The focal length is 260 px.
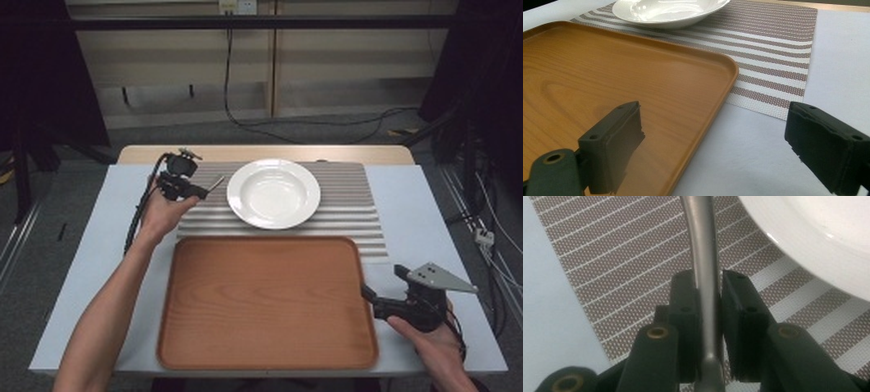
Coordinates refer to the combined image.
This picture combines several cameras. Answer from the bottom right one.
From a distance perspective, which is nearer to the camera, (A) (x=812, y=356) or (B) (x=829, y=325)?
(A) (x=812, y=356)

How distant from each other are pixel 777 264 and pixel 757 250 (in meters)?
0.015

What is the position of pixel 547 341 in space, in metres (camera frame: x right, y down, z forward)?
(-0.086, 0.027, 0.147)

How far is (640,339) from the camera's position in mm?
68

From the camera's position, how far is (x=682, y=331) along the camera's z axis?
7.7 cm

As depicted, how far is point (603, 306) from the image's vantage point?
0.510 feet

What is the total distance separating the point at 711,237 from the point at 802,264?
58mm

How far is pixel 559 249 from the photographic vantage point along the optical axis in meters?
0.163

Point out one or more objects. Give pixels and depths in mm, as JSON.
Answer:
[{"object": "metal handle", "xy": [700, 252], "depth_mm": 100}]

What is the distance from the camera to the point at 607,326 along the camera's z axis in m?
0.152

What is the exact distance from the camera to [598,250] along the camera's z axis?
0.166 metres

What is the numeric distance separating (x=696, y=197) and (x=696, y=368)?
7.1cm

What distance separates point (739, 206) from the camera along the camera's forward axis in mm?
182

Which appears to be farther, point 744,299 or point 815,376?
point 744,299

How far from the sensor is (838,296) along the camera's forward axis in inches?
6.62

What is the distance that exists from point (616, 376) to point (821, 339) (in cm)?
13.2

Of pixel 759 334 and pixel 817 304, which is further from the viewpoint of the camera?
pixel 817 304

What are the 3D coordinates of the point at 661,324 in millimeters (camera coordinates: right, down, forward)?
(-10, 9, 74)
